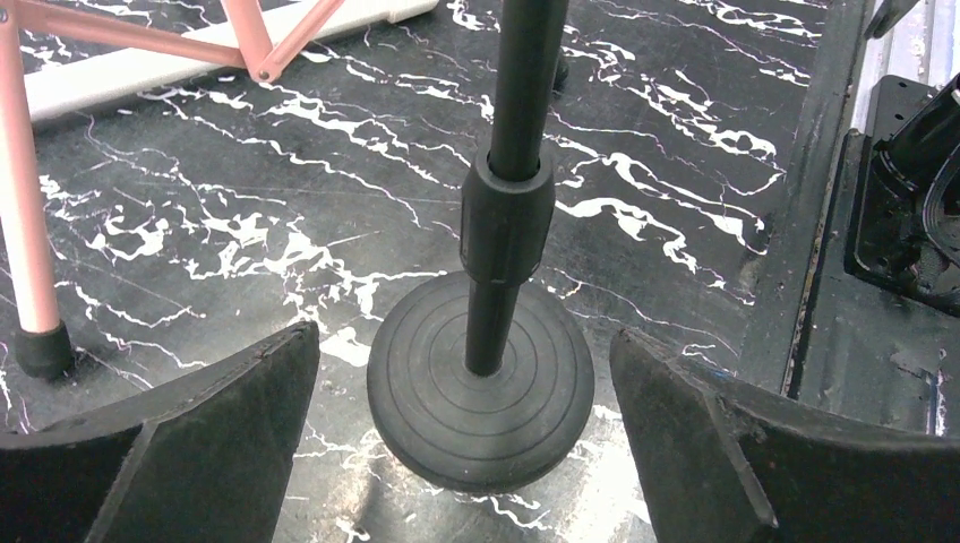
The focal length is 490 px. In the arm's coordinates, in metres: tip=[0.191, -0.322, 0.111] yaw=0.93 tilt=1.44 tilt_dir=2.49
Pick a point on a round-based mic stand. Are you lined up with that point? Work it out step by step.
Round-based mic stand: at (481, 364)
Where the gripper would land, going straight down: (457, 416)
Gap right in the picture ≈ 0.009 m
Gap up in the picture ≈ 0.016 m
Picture right, in the arm's axes = (cos(yaw), sin(yaw)) = (cos(0.93), sin(0.93)) = (0.598, 0.802)
Picture up, in the arm's axes = (-sin(yaw), cos(yaw)) = (-0.802, 0.598)
Move = gap right * picture right + gap up * picture up = 0.009 * (0.598, 0.802) + 0.016 * (-0.802, 0.598) = (-0.007, 0.017) m
New position = tip + move = (0.191, -0.322) + (-0.007, 0.017) = (0.184, -0.305) m
Length of the move = sqrt((-0.007)^2 + 0.017^2) = 0.018 m
Lined up (within 0.02 m)? 0.018 < 0.02, so yes
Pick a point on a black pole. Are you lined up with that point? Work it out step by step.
Black pole: at (508, 187)
Where the gripper would land, going straight down: (457, 416)
Gap right in the picture ≈ 0.009 m
Gap up in the picture ≈ 0.013 m
Picture right, in the arm's axes = (cos(yaw), sin(yaw)) = (cos(0.93), sin(0.93)) = (0.598, 0.802)
Picture up, in the arm's axes = (-sin(yaw), cos(yaw)) = (-0.802, 0.598)
Move = gap right * picture right + gap up * picture up = 0.009 * (0.598, 0.802) + 0.013 * (-0.802, 0.598) = (-0.005, 0.015) m
New position = tip + move = (0.191, -0.322) + (-0.005, 0.015) = (0.186, -0.307) m
Length of the move = sqrt((-0.005)^2 + 0.015^2) = 0.016 m
Lined up (within 0.02 m)? 0.016 < 0.02, so yes
